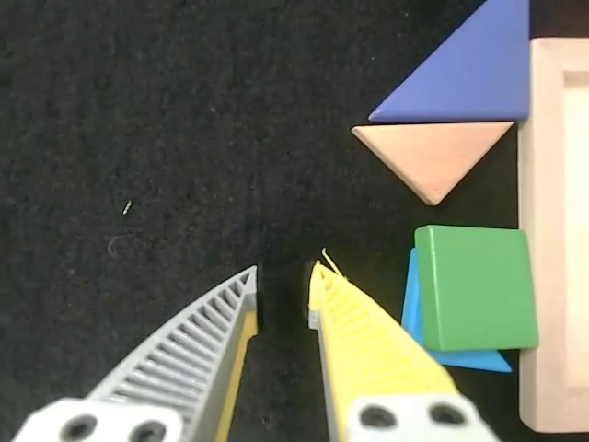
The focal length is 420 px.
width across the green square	34 millimeters.
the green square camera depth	123 millimeters.
